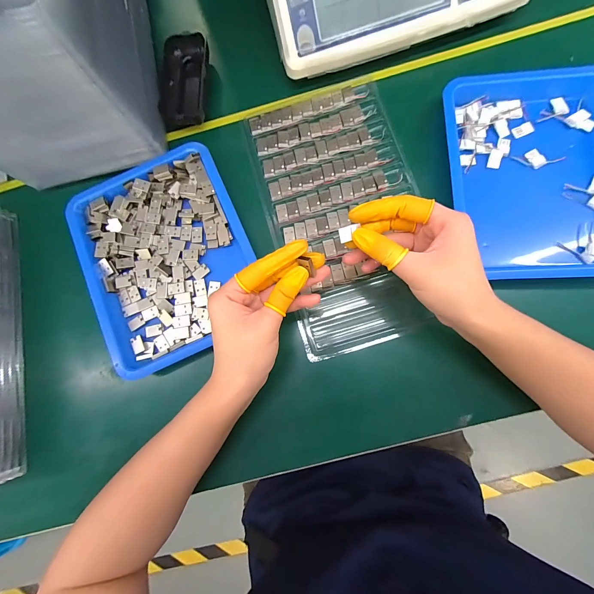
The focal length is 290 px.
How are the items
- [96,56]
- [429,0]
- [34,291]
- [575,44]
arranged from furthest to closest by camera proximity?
[575,44] → [34,291] → [429,0] → [96,56]

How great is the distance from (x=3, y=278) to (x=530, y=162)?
58.9 cm

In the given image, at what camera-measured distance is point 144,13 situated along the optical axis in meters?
0.350

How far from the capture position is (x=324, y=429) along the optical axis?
298 mm

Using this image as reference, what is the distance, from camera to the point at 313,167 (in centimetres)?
32.3

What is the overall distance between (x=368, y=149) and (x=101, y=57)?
259 mm

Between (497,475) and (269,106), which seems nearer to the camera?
(269,106)

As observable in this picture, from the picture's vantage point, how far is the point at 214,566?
0.980m

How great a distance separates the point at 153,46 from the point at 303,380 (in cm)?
43.3

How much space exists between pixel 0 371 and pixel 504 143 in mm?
586

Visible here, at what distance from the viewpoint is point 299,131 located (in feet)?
1.082

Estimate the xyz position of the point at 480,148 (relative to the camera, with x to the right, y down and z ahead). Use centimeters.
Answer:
(19.6, -15.8, 31.0)

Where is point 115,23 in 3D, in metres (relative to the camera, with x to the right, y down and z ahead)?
(-0.176, -0.265, 0.281)

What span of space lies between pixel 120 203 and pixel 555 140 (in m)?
0.472

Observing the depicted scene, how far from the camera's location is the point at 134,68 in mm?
301

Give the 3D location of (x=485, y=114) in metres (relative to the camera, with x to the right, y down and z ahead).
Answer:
(0.204, -0.197, 0.314)

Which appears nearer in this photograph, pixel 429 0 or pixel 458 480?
pixel 429 0

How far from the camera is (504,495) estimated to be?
957 millimetres

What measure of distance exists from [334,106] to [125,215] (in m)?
0.267

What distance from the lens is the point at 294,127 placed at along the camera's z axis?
1.089 feet

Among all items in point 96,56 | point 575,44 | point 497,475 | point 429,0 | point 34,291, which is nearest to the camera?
point 96,56

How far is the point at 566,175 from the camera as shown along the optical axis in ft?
0.984
